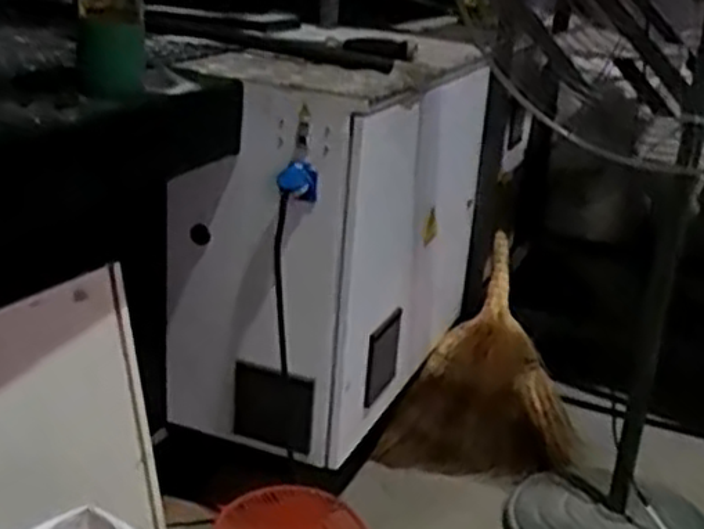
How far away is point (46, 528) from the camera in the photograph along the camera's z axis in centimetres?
85.0

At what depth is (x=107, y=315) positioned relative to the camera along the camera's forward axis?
129.7cm

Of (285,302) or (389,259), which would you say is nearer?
(285,302)

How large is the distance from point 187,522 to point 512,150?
120.1 cm

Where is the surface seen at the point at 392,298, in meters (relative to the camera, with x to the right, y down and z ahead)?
(0.073, 0.062, 1.633)

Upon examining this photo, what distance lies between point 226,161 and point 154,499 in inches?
21.21

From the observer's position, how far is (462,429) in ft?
6.323

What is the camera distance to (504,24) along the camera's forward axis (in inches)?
74.15

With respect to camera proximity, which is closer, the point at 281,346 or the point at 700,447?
the point at 281,346

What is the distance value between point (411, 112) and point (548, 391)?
0.800 metres

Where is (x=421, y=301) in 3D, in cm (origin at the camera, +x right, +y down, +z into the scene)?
(14.0, 7.4, 181.6)

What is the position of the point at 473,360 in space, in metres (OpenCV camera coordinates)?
(0.267, 0.211, 1.971)

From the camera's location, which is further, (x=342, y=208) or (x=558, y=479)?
(x=558, y=479)

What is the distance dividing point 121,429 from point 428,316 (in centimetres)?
77.8

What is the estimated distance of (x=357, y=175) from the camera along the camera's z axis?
4.457ft

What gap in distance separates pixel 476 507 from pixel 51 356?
0.911 metres

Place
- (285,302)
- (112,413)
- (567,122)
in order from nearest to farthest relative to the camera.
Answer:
(112,413), (285,302), (567,122)

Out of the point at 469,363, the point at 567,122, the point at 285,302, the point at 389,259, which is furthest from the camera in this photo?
the point at 567,122

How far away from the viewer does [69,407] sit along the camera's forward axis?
1.224 metres

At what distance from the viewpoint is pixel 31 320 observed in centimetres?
116.6

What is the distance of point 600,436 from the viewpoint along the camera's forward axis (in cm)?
190.7

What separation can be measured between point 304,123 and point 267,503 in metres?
0.576

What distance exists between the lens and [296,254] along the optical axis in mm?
1403
